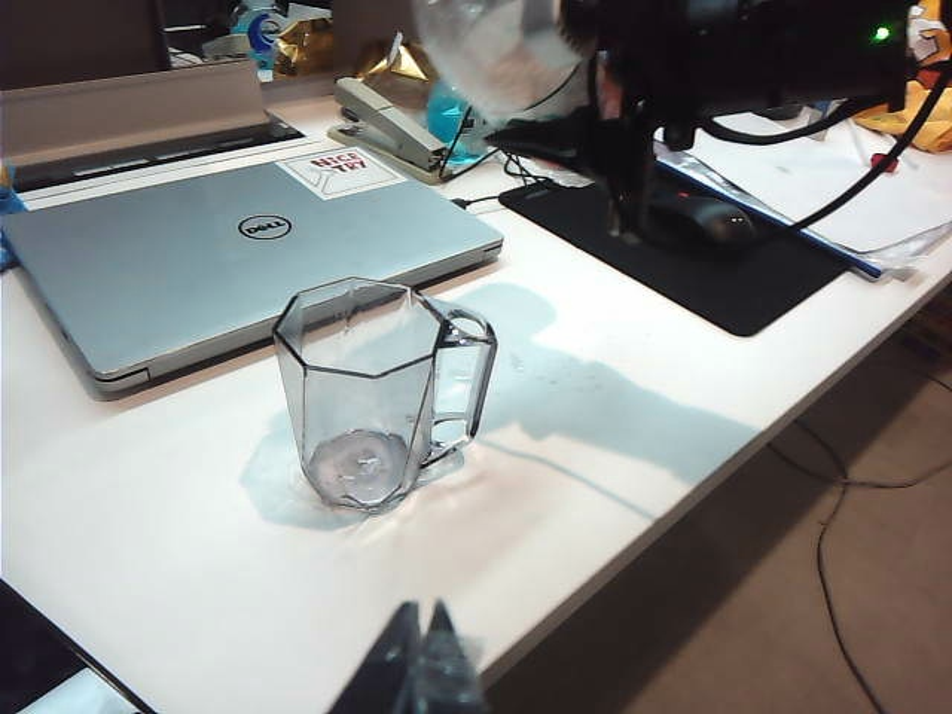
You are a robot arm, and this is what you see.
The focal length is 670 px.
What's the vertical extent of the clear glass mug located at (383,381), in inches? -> 4.0 inches
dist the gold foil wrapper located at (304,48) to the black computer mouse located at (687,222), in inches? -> 21.6 inches
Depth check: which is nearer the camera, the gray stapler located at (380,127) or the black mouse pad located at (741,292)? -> the black mouse pad
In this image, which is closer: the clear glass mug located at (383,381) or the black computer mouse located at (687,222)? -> the clear glass mug
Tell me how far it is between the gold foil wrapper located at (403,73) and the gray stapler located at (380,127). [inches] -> 3.2 inches
